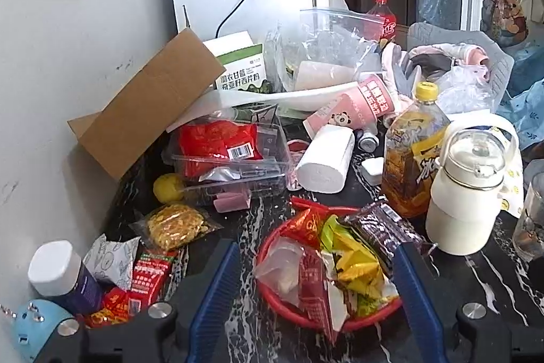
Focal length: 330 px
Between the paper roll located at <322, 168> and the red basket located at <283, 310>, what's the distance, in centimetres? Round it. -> 26 cm
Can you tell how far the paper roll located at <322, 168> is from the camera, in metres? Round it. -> Looks like 0.52 m.
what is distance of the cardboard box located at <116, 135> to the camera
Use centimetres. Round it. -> Looks like 40 cm.
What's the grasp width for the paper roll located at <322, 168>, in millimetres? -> Best guess: 75 mm.
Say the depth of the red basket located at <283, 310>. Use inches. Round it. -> 12 in, roughly.
